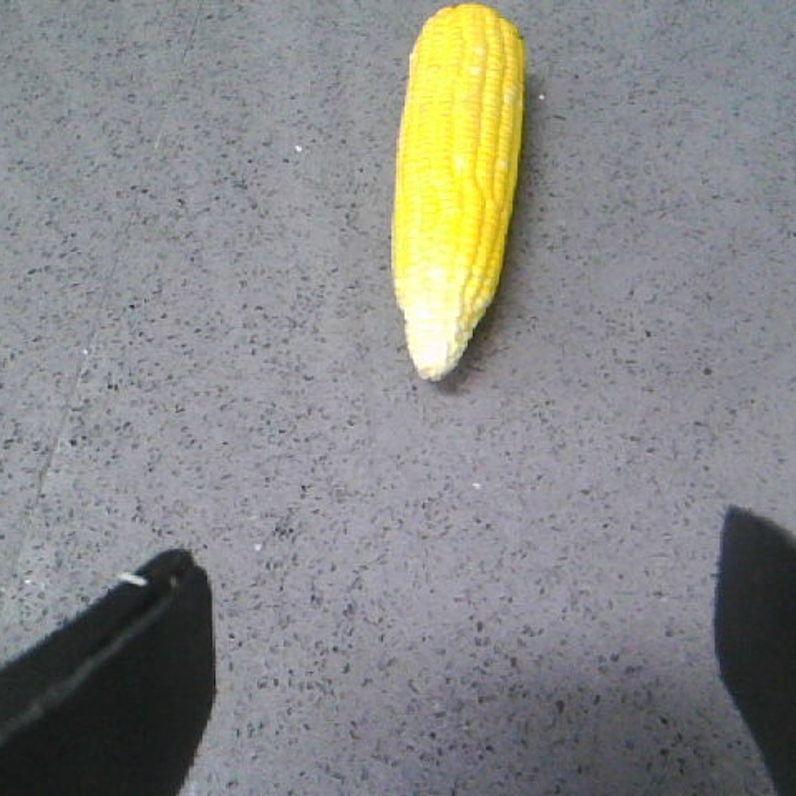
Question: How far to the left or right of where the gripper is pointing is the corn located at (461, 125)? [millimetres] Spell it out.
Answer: two millimetres to the left

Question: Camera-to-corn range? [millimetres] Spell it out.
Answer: three hundred twenty-three millimetres

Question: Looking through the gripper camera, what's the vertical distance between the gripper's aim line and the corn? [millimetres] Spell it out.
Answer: fifty-one millimetres up

